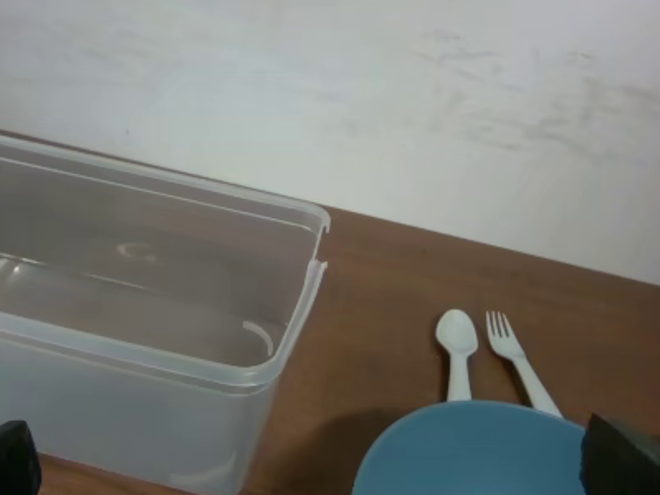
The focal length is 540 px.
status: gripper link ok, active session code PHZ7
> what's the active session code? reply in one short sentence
the active session code is PHZ7.
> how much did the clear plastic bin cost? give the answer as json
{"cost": null, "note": "can't tell from the photo"}
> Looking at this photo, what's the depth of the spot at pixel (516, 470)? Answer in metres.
approximately 0.285 metres
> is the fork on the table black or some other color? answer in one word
white
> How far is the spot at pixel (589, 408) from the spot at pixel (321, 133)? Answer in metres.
approximately 0.378 metres
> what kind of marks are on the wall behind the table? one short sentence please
the wall has faint grayish smudges and scuffs on it.
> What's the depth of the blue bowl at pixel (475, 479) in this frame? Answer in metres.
approximately 0.286 metres
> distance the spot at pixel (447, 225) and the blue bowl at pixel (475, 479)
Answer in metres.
approximately 0.381 metres
